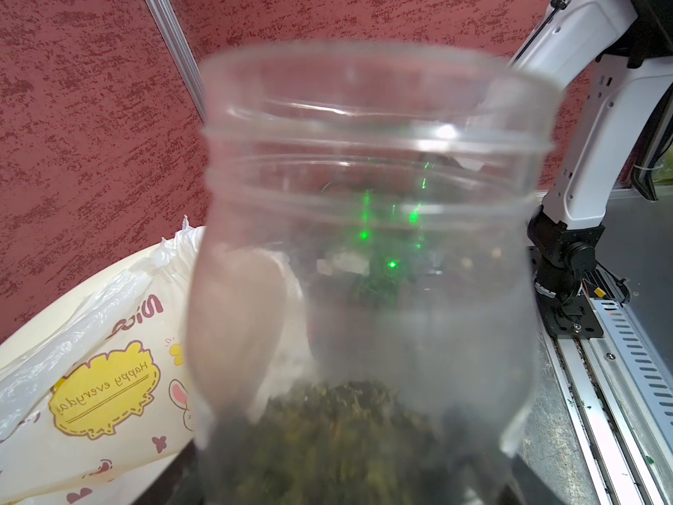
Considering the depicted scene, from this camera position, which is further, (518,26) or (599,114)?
(518,26)

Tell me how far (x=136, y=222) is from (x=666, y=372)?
907 millimetres

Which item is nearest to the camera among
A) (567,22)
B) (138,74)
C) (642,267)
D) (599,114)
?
(567,22)

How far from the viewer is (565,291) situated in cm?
44.9

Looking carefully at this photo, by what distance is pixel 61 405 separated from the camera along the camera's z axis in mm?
242

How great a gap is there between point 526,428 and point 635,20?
1.420 ft

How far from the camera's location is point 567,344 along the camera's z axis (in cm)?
43.3

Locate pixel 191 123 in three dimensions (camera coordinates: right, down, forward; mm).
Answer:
(-371, -310, 732)

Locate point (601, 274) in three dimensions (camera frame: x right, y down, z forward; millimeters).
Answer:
(479, 37, 501)

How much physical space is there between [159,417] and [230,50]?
28.31 inches

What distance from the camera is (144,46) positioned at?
615mm

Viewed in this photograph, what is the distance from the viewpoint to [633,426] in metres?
0.345

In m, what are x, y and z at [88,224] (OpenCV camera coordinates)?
(-0.431, -0.045, 0.502)

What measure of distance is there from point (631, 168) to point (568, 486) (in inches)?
26.29

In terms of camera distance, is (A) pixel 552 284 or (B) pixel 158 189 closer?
(A) pixel 552 284

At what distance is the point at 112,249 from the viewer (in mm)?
540

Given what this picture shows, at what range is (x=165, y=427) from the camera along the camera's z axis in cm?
30.5

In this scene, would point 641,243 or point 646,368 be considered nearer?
point 646,368

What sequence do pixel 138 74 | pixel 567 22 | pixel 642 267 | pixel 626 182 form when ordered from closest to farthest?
pixel 567 22, pixel 642 267, pixel 138 74, pixel 626 182

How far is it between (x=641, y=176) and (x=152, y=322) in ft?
3.151

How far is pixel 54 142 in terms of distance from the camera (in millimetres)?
460

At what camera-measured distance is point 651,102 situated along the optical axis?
286mm

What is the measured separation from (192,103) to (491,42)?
708 millimetres
